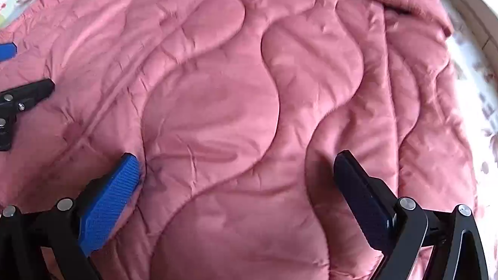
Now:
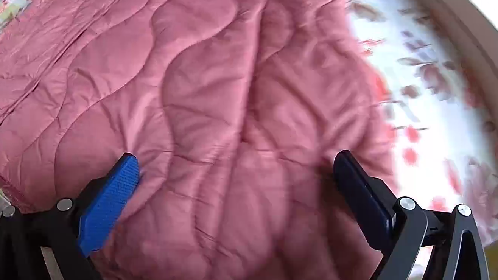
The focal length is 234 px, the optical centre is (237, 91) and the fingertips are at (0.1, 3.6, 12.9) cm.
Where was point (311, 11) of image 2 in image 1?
[433, 80]
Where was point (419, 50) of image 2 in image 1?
[490, 118]
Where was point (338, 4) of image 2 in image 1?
[450, 71]
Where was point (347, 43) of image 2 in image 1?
[463, 127]
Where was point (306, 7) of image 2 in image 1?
[430, 74]
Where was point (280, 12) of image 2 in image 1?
[406, 74]
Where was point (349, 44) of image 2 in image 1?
[464, 127]
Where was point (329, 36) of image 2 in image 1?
[450, 117]
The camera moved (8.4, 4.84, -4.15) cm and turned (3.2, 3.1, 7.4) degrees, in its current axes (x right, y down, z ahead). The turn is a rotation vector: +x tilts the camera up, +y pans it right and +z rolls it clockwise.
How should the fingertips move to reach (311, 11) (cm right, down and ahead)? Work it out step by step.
In image 1: (433, 80)
Lens distortion: too large to triangulate
Estimated depth ≈ 18.8 cm
Right of the camera ≈ 6.4 cm
Down from the camera ≈ -6.9 cm
From the fingertips = (right, down, depth) − fingertips = (6.4, -6.9, 18.8) − (0.1, 3.6, 12.9) = (6.3, -10.5, 5.9) cm
Is that point where the fingertips would close? no
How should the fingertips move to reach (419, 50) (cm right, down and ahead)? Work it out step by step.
In image 1: (490, 118)
Lens distortion: too large to triangulate
Estimated depth ≈ 20.5 cm
Right of the camera ≈ 20.7 cm
Down from the camera ≈ -4.6 cm
From the fingertips = (right, down, depth) − fingertips = (20.7, -4.6, 20.5) − (0.1, 3.6, 12.9) = (20.6, -8.2, 7.6) cm
Is that point where the fingertips would close? no
